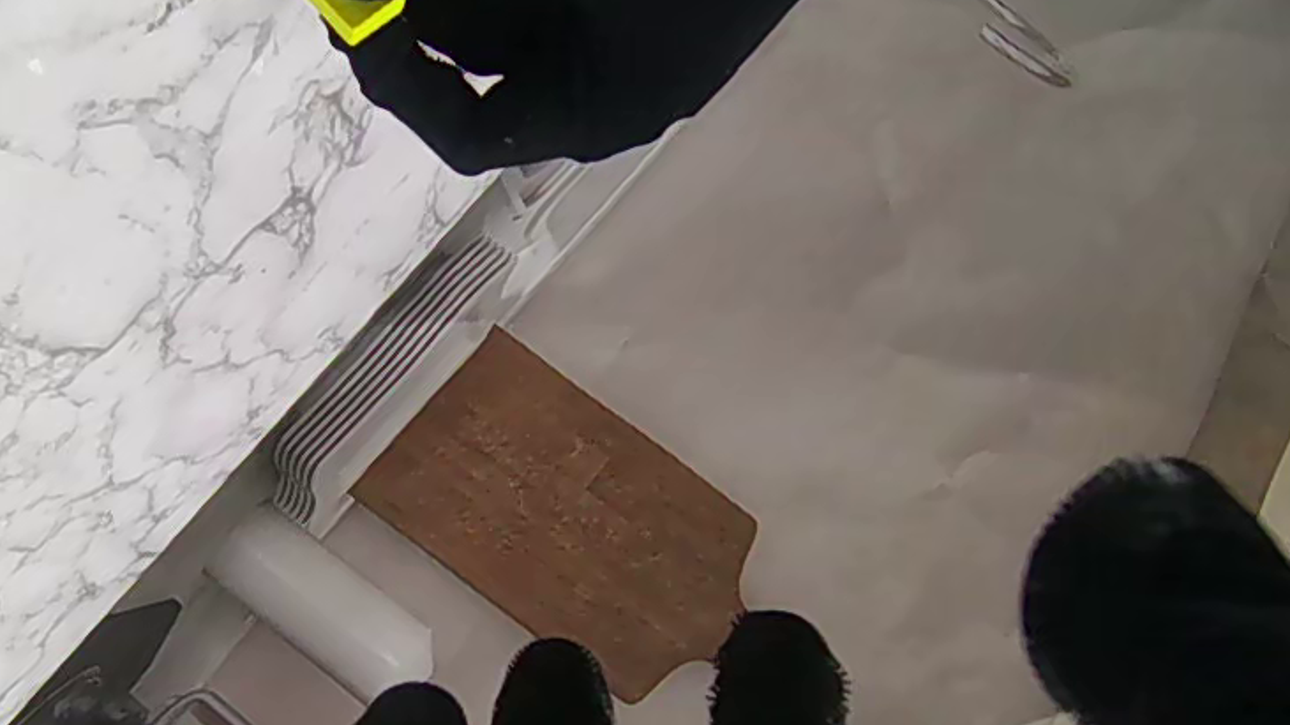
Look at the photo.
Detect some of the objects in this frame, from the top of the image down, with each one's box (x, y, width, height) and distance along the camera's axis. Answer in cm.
- wooden cutting board: [353, 330, 404, 372], 67.2 cm
- white paper towel roll: [206, 506, 228, 196], 63.5 cm

